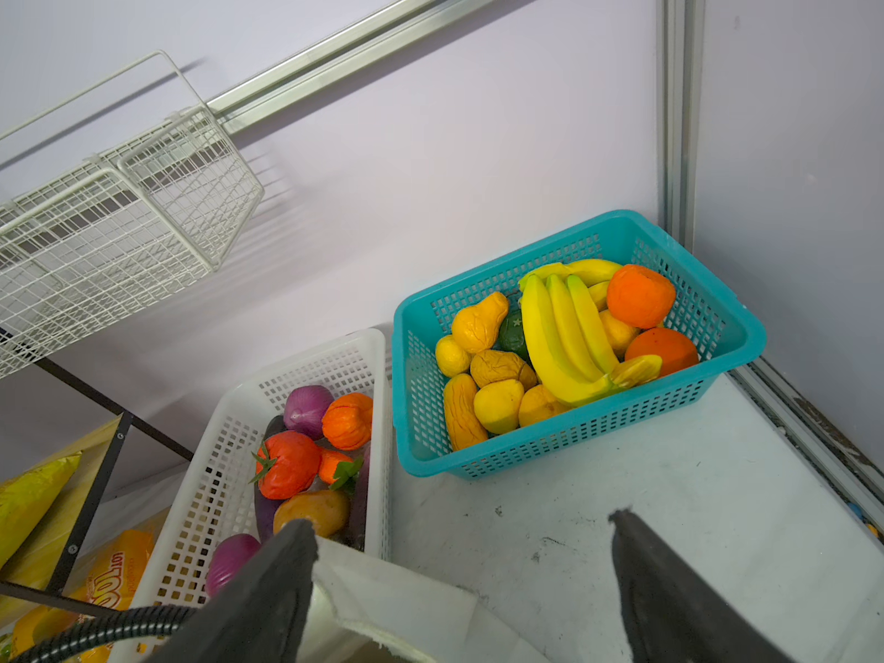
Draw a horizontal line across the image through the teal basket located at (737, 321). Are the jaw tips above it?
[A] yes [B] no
B
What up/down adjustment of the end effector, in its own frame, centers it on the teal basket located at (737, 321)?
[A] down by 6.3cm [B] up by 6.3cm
A
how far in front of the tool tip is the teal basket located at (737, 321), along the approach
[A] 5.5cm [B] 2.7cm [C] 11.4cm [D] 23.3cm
D
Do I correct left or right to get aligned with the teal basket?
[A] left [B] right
B
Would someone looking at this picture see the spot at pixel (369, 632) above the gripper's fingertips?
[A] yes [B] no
B
